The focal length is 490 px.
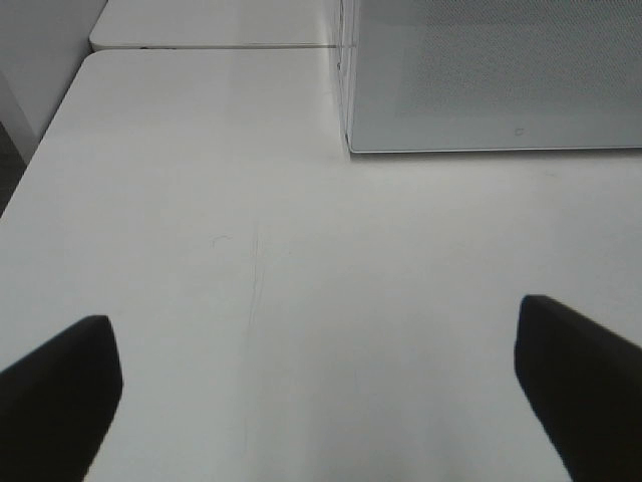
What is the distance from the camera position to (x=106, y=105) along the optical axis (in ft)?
2.019

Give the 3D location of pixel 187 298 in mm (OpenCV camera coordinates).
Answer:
(-113, 68, 424)

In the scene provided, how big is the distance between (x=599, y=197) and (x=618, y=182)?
3.6 cm

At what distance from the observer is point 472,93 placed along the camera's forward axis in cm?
47.5

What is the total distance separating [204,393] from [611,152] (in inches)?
19.63

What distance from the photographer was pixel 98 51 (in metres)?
0.705

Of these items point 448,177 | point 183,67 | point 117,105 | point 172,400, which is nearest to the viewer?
point 172,400

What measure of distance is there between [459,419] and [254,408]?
0.484ft

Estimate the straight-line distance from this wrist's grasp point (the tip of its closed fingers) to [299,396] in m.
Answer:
0.265

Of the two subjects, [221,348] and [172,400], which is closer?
[172,400]

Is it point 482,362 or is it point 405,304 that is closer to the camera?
point 482,362

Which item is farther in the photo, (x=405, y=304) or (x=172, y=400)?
(x=405, y=304)

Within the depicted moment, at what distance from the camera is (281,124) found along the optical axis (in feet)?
1.950

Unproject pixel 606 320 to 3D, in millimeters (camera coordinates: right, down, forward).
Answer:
(237, 84, 413)

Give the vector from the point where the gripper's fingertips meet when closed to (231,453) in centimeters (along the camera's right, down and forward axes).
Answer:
(-6.0, 12.7, 21.8)

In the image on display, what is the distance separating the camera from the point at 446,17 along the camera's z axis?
0.418 metres

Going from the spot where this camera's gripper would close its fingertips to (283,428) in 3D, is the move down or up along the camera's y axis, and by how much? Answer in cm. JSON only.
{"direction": "down", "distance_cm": 11.5}

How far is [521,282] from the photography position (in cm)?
43.8

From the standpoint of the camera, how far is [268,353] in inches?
15.33

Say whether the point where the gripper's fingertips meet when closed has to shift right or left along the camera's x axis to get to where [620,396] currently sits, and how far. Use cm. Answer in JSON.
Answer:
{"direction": "right", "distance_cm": 5.1}

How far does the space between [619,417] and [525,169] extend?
49.4 centimetres

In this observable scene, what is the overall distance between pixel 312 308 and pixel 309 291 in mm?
18

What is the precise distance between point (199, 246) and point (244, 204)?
0.067 metres

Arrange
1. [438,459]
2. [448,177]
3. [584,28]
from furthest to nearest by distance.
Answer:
[448,177] > [584,28] > [438,459]

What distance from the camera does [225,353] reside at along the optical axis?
1.278 feet

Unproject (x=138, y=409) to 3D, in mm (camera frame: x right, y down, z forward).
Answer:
(-130, 137, 359)

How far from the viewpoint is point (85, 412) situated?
0.344 ft
